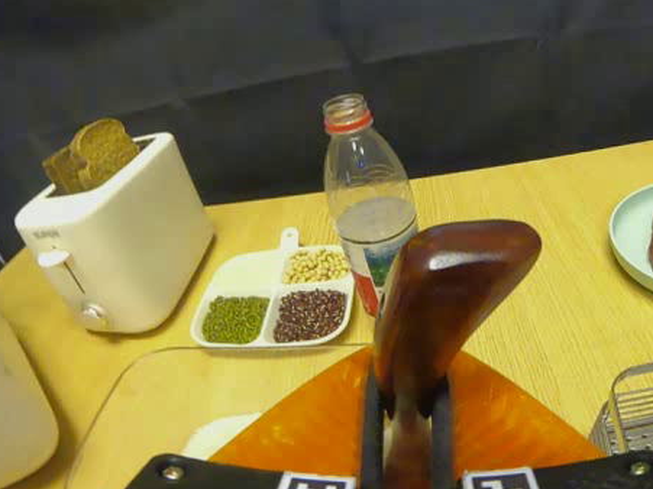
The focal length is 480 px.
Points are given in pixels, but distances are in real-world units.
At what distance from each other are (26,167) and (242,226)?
0.618m

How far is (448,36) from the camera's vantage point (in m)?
0.620

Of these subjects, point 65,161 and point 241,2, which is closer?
point 65,161

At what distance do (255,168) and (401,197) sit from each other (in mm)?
527

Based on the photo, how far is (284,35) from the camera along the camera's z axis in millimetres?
661

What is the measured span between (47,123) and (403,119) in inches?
27.87

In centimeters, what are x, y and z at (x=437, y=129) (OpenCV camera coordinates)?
(17.6, -20.5, 70.5)

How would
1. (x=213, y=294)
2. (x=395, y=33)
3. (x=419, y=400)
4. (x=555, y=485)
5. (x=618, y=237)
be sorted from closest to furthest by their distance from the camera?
1. (x=555, y=485)
2. (x=419, y=400)
3. (x=618, y=237)
4. (x=213, y=294)
5. (x=395, y=33)

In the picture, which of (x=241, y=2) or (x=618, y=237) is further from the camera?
(x=241, y=2)

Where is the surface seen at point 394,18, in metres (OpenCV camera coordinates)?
(0.095, -0.382, 0.618)

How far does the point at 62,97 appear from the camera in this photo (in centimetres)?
76.5

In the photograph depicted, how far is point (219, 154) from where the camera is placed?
2.610 feet

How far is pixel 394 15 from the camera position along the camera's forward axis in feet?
2.019

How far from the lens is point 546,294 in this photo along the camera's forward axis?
0.375 meters

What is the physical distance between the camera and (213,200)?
0.848m

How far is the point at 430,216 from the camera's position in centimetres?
54.4

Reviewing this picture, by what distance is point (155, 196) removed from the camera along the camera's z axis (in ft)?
1.590

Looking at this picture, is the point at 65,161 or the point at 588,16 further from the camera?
the point at 588,16

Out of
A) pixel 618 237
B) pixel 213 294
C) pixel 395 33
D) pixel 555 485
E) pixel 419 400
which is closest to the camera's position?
pixel 555 485

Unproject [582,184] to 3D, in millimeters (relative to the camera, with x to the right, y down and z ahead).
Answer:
(311, -73, 505)

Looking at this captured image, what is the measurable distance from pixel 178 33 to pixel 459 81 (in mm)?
477

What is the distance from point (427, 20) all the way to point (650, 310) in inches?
21.78

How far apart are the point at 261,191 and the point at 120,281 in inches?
17.09
